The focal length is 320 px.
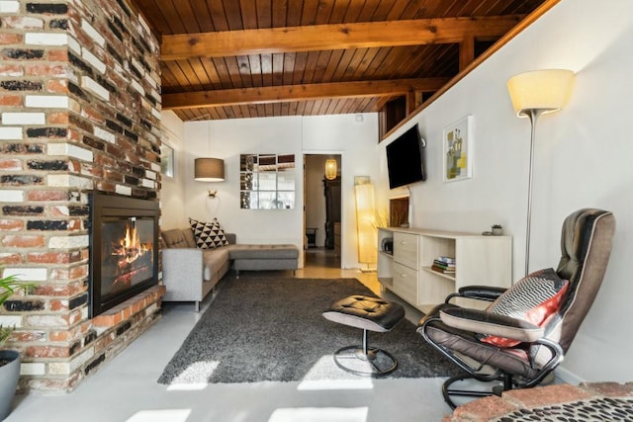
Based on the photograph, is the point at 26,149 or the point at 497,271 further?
the point at 497,271

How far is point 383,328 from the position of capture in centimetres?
194

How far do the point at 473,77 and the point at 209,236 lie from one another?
13.9 ft

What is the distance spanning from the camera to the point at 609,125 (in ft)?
5.24

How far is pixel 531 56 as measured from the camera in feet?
7.04

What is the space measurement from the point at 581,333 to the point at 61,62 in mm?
3276

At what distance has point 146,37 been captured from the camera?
2.81m

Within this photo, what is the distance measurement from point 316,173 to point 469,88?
274 inches

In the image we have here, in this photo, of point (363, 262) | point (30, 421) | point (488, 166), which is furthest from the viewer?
point (363, 262)

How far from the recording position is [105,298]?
2074mm

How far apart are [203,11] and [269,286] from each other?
3.22 meters

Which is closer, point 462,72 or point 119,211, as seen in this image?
point 119,211

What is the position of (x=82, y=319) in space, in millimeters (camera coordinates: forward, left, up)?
(1864, 1383, -643)

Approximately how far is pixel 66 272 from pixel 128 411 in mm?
818

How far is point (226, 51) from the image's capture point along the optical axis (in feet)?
10.2

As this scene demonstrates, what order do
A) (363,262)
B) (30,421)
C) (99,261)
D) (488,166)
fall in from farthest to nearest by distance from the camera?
1. (363,262)
2. (488,166)
3. (99,261)
4. (30,421)

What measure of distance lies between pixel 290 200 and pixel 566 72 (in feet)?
15.0

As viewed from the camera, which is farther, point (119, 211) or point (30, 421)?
point (119, 211)

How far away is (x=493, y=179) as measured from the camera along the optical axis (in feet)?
8.29

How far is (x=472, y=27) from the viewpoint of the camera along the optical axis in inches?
123

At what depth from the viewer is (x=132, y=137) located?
2523mm

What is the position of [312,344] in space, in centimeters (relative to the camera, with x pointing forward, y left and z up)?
(241, 3, -102)

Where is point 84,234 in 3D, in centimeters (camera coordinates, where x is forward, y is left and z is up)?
(189, 139, -14)
